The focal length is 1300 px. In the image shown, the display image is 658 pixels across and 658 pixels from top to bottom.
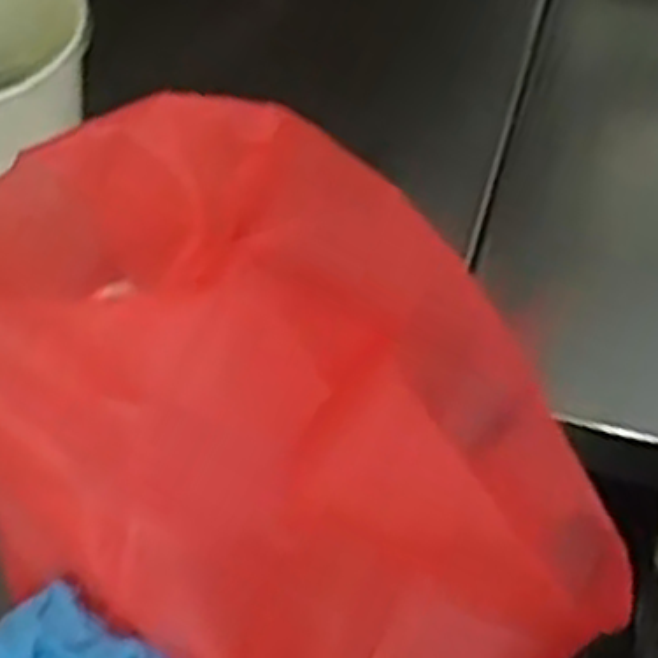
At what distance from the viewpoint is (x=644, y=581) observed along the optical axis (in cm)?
98.2

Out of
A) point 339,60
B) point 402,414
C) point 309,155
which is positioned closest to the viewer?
point 402,414

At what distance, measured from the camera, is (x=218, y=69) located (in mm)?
1384

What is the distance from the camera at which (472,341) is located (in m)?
0.45

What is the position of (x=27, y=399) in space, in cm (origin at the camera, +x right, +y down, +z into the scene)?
(-10.4, 2.4, 44.2)

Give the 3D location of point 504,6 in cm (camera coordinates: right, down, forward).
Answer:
(16.5, -30.4, 121.9)

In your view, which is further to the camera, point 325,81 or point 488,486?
point 325,81

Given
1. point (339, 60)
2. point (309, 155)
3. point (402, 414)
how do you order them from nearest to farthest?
point (402, 414)
point (309, 155)
point (339, 60)

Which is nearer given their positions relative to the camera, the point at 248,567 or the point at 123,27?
the point at 248,567

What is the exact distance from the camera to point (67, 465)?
45.0 centimetres

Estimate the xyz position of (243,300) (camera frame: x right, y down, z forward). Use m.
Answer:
(-0.028, -0.009, 0.424)

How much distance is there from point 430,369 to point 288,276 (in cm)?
5.8

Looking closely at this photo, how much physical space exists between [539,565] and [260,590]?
9.3cm

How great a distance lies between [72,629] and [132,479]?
10.0 cm

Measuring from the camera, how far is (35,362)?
17.17 inches

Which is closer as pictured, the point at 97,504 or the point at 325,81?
the point at 97,504

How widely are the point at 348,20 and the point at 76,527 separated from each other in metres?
0.92

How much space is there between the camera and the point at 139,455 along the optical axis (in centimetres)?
44.0

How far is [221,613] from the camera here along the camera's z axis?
0.45 metres

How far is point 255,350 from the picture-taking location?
0.42 m

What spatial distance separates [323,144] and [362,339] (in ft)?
0.31

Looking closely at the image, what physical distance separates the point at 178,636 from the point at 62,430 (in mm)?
83

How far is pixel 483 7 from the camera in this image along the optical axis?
1230 millimetres
